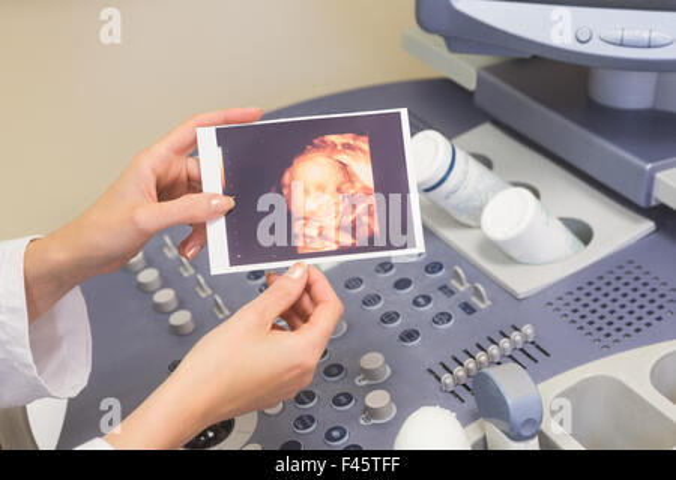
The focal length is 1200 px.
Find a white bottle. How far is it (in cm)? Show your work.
Position in the image: (528, 228)
Edge pixels: (485, 206), (574, 254)
Size in the image = √((574 − 485)² + (254 − 206)²) = 101 px
Real size ≈ 8.7 cm
Depth = focal length × real size ÷ size in the image = 1200 × 8.7 ÷ 101 = 103.4 cm
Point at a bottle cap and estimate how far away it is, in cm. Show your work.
Position in the image: (430, 158)
Edge pixels: (427, 188), (431, 131)
Size in the image = √((431 − 427)² + (188 − 131)²) = 57 px
Real size ≈ 5.0 cm
Depth = focal length × real size ÷ size in the image = 1200 × 5.0 ÷ 57 = 105.3 cm
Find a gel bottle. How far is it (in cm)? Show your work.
Position in the image: (452, 177)
Edge pixels: (413, 137), (482, 207)
Size in the image = √((482 − 413)² + (207 − 137)²) = 98 px
Real size ≈ 8.8 cm
Depth = focal length × real size ÷ size in the image = 1200 × 8.8 ÷ 98 = 107.8 cm
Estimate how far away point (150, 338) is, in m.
1.069
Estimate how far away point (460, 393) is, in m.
0.957
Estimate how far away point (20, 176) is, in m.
1.307
